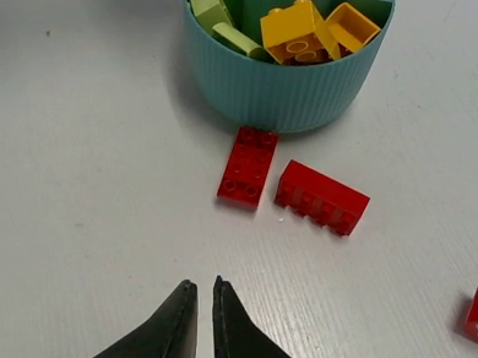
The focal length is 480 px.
After turning the image 90 degrees clockwise, is the small green brick at pixel 207,5 below or above the teal cup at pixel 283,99?

above

Trading the positions of the teal cup and the small green brick at pixel 207,5, which of them, the teal cup or the small green brick at pixel 207,5, moves to the right?

the small green brick

With a gradient filter shading the lower part of the frame, which of the small green brick at pixel 207,5 or the teal cup receives heavier shading?

the teal cup

